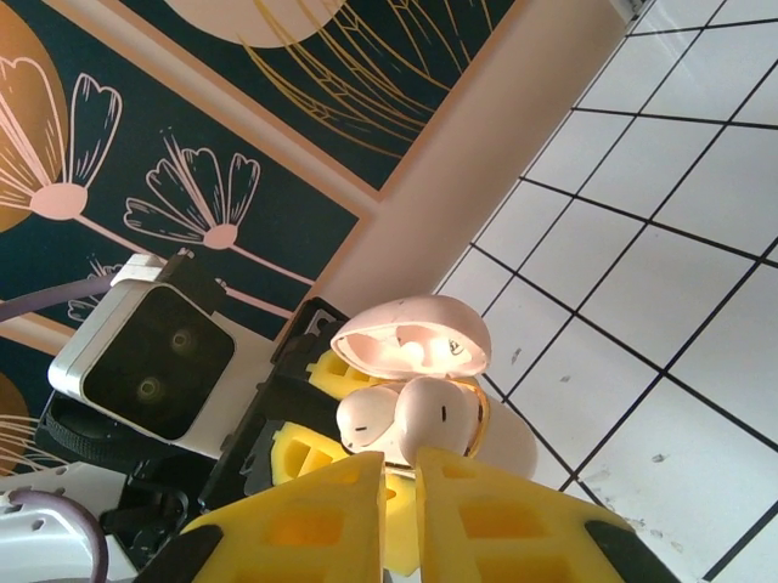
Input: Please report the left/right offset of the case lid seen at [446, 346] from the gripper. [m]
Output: Right: 0.013 m
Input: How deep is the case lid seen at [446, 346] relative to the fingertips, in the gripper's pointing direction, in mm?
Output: 40 mm
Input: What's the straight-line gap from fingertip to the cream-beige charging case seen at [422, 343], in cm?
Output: 4.4 cm
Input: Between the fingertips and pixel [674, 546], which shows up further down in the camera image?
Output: Pixel [674, 546]
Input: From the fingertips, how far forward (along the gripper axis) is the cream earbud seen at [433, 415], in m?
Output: 0.020 m
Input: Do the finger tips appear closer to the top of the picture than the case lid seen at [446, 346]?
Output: No
